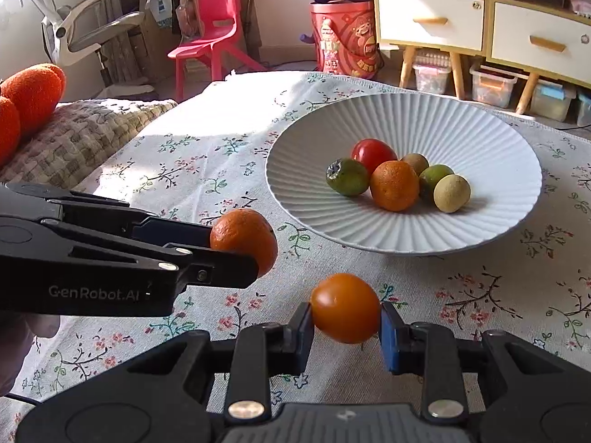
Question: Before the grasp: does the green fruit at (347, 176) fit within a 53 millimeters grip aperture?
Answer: yes

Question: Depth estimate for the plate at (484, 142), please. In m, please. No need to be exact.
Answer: 0.27 meters

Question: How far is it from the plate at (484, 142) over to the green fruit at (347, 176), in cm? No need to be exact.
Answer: 13 centimeters

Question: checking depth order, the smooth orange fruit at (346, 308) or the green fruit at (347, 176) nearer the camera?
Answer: the smooth orange fruit

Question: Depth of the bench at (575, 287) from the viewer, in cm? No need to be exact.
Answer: 20 centimeters

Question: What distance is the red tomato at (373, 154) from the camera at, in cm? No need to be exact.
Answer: 26 centimeters

